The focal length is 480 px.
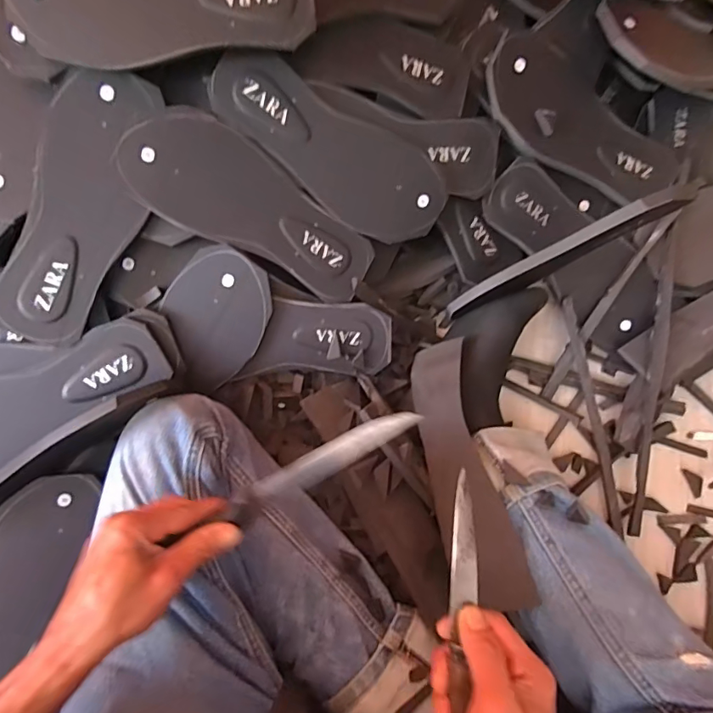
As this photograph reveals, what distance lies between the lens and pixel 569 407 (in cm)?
55.0

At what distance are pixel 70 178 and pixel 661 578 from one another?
69.6 centimetres

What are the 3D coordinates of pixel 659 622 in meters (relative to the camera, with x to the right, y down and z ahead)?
(0.246, 0.216, 0.385)

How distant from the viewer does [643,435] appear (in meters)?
0.507

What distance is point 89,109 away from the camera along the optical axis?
0.414 metres

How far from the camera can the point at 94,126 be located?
41.6cm

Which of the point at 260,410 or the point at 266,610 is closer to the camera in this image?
the point at 266,610

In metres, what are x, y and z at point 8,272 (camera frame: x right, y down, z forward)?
(-0.306, -0.074, 0.418)

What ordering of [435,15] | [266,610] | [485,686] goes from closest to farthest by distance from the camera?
[485,686]
[266,610]
[435,15]

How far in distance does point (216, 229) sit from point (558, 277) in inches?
15.35

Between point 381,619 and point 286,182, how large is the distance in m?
0.433

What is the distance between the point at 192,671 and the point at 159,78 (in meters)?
0.506

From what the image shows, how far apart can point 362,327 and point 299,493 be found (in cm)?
18.5

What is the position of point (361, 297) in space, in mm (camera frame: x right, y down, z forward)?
(5, -62, 496)

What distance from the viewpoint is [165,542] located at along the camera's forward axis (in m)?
0.332

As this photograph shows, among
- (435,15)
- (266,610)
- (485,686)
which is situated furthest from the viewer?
(435,15)

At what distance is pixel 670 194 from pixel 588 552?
30.3cm

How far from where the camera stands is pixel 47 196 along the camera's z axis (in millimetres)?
416

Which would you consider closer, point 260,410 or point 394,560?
point 394,560

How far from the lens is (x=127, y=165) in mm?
423

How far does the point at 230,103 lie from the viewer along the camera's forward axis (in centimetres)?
43.8

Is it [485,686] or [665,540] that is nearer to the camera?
[485,686]

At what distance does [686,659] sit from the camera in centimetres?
36.7
